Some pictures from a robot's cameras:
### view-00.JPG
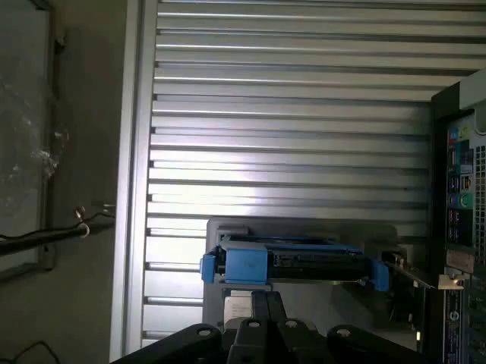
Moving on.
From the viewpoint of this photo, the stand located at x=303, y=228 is 13.5 inches away.
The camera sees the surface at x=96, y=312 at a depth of 45.5 inches.
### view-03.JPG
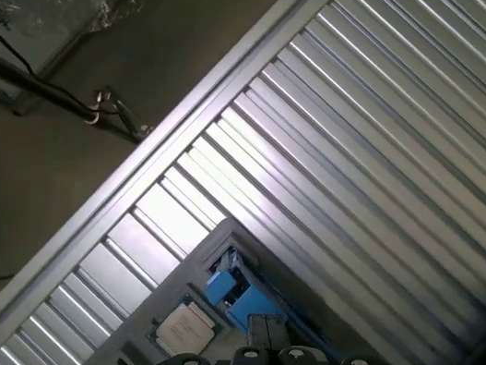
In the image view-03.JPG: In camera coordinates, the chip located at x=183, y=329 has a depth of 12.5 inches.
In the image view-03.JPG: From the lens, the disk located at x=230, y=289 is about 7.2 inches away.
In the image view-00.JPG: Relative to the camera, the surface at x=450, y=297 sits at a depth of 12.6 inches.
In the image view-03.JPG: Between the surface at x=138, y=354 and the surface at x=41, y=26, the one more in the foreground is the surface at x=138, y=354.
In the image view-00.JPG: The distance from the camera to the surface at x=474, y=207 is 11.1 inches.
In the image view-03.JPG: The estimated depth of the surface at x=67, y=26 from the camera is 42.2 inches.
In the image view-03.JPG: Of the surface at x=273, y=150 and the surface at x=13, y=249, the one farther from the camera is the surface at x=13, y=249.
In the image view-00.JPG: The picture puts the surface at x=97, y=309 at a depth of 45.5 inches.
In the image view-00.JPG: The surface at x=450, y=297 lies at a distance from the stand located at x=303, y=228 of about 6.7 inches.
